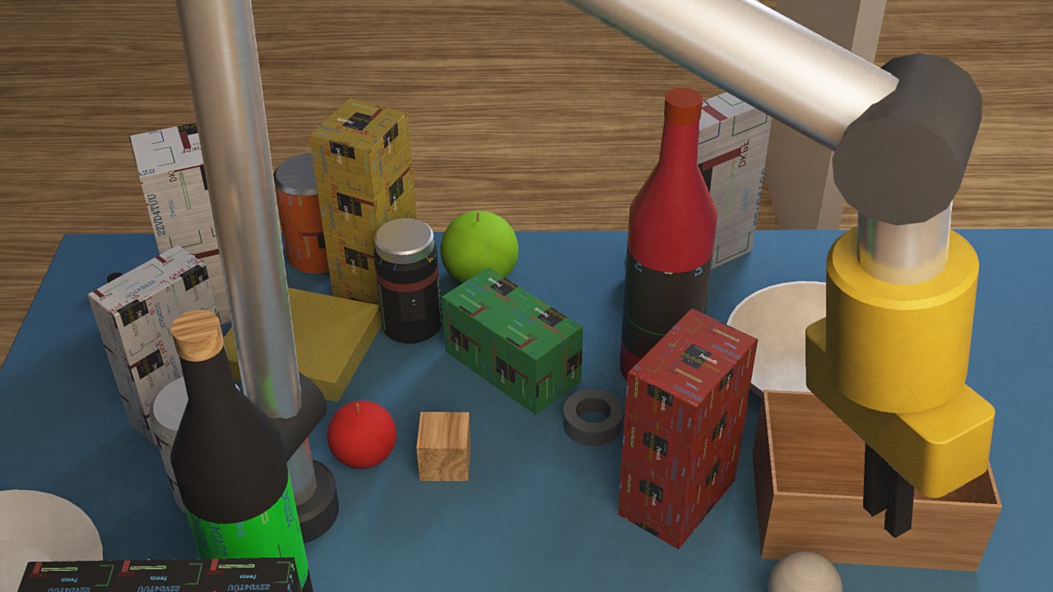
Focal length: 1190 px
Can you tell if point 826,161 is closer to the camera than point 667,474? (yes/no) Answer: no
Between the box seen at 360,189 and the bottle seen at 668,235, what's the distance? Round it. Answer: 0.30 m
Tell me how far into the scene the bottle seen at 668,235 sits, measured from the camera. Round it. Answer: 1.00 m
